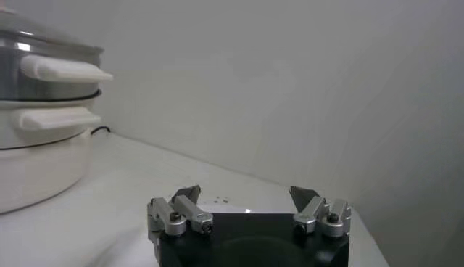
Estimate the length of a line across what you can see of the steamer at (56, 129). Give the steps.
Real span ~ 22.0 cm
Opposite edges: (56, 33), (56, 194)
Apparent span = 194 - 33 = 161 px
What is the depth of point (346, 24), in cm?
48.1
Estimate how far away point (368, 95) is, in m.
0.498
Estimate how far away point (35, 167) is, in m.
0.302
